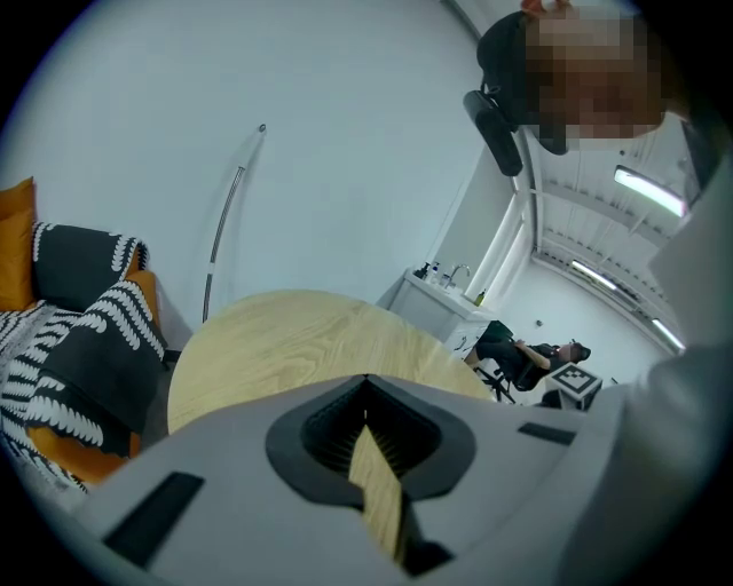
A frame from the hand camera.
The real-world distance between pixel [502, 177] and pixel [417, 283] is approximately 6.1 feet.
Between pixel [502, 177] and pixel [522, 238], the one closer to the camera is pixel [502, 177].
The distance from pixel [442, 351] to pixel [323, 204] is 2.3 feet.
A string stretched from pixel [519, 300] to pixel [483, 335] would measure 11.4 feet.
Pixel [323, 204] is at a depth of 2.2 feet.
Along the camera's viewing axis, pixel [442, 351] is 1.5 feet out.
In camera coordinates, pixel [483, 335] has a depth of 5.9 feet.
Pixel [417, 283] has a depth from the camera of 3.6 feet.
